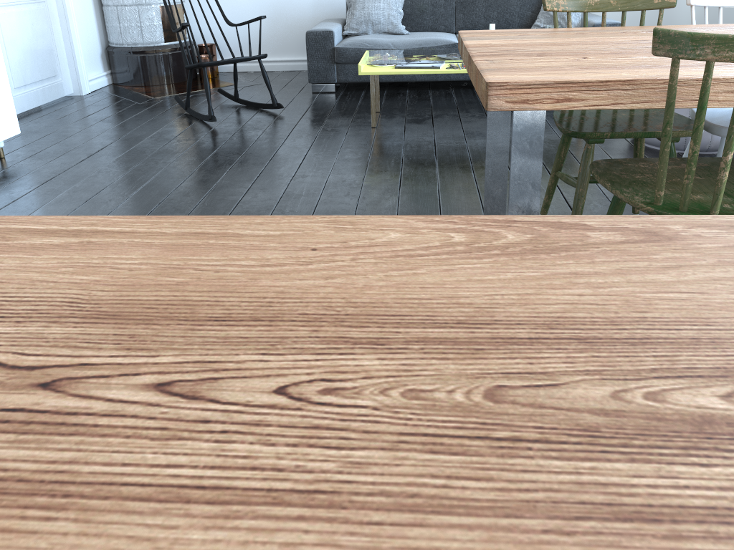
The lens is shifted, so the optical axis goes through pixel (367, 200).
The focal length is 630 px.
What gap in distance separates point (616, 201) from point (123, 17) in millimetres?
4849

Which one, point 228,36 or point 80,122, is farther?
point 228,36

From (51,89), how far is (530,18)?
12.8ft

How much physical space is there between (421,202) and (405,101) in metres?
2.04

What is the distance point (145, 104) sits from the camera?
15.7 feet

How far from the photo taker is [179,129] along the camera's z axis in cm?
401

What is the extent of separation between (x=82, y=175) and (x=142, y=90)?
2353 mm

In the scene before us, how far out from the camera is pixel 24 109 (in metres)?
4.56

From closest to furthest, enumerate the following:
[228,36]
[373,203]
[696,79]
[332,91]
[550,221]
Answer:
[550,221] < [696,79] < [373,203] < [332,91] < [228,36]

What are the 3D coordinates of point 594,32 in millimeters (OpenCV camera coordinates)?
(750, -552, 2080)

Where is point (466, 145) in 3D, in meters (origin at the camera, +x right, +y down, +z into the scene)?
(0.55, -0.30, 3.49)

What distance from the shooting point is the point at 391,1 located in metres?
5.19

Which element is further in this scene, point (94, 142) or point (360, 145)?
point (94, 142)

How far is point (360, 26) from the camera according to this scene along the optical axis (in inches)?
205

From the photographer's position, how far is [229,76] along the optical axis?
590 cm

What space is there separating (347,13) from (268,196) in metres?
2.95

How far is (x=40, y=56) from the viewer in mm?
4759

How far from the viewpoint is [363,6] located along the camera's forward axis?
5.17 m

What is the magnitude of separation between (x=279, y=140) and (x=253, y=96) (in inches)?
55.8

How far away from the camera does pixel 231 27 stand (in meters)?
5.99

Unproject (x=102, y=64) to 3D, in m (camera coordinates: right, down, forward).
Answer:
(-2.34, -1.20, 5.59)

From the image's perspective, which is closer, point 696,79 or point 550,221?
point 550,221

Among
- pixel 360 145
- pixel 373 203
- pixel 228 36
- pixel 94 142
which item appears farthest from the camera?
pixel 228 36
